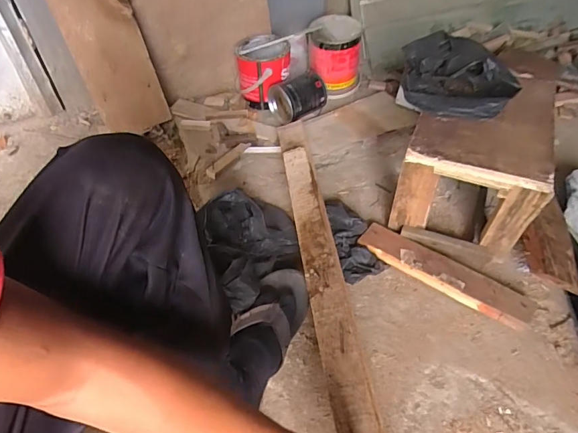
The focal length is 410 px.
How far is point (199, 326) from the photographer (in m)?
0.43

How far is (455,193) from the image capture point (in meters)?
0.94

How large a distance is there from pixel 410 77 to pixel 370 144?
24.3 cm

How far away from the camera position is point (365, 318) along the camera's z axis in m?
0.75

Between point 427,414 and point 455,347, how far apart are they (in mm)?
125

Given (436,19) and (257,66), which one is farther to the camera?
(436,19)

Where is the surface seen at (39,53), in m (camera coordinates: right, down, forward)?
(-0.698, -0.456, 1.078)

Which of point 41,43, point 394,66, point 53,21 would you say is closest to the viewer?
point 53,21

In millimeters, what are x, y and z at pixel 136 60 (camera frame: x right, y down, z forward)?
(-399, -409, 1029)

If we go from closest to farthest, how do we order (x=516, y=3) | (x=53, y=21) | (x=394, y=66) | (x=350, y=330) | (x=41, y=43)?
(x=350, y=330)
(x=53, y=21)
(x=41, y=43)
(x=394, y=66)
(x=516, y=3)

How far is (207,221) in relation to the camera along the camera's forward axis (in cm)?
82.3

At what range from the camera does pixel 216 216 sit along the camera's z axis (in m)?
0.83

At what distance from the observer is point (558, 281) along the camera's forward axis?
759 mm

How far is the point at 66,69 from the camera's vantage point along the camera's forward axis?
106.0cm

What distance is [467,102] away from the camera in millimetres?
762

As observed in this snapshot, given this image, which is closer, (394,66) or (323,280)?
(323,280)

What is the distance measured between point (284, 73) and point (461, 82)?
45.9 cm

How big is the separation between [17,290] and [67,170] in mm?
108

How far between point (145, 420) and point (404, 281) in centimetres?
58.4

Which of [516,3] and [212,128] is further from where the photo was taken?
[516,3]

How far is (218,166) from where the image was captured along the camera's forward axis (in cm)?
98.4

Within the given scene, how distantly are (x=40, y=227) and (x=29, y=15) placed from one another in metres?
0.96

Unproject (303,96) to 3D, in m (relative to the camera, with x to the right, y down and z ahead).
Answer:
(0.036, -0.325, 1.093)
